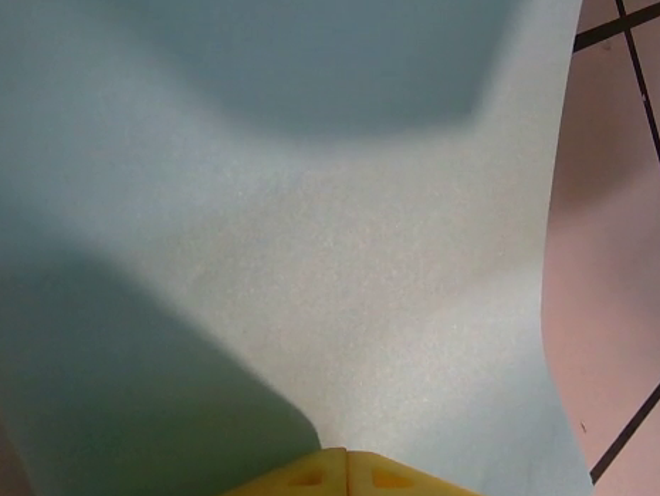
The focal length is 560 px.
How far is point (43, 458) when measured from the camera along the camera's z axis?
69mm

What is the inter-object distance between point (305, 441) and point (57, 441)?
38 mm

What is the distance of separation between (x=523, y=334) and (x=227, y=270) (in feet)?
0.243

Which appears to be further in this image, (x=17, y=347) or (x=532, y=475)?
(x=532, y=475)

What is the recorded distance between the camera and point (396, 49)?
0.111 meters

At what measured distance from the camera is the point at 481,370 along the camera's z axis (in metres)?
0.117

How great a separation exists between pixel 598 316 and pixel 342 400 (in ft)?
0.277

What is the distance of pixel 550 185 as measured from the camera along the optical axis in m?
0.137

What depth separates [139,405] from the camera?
7.5 cm

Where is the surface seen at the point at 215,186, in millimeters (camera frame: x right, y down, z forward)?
(-17, -9, 84)

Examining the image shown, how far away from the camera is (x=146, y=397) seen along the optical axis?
0.076 meters

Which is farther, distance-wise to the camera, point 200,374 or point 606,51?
point 606,51

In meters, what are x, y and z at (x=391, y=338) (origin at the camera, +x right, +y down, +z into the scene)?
(0.011, 0.017, 0.102)

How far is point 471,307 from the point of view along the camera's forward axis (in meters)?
0.116

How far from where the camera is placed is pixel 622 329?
15.1 centimetres

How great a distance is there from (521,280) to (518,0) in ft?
0.219

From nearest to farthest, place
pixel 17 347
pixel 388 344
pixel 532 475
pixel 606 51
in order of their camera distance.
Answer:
1. pixel 17 347
2. pixel 388 344
3. pixel 532 475
4. pixel 606 51

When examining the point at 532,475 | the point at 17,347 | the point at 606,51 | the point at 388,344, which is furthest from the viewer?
the point at 606,51

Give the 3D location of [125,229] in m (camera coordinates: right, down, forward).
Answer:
(-0.028, -0.002, 0.076)

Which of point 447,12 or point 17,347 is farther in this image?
point 447,12

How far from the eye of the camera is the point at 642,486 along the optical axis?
0.150 m

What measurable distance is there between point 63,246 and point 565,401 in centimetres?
11.7
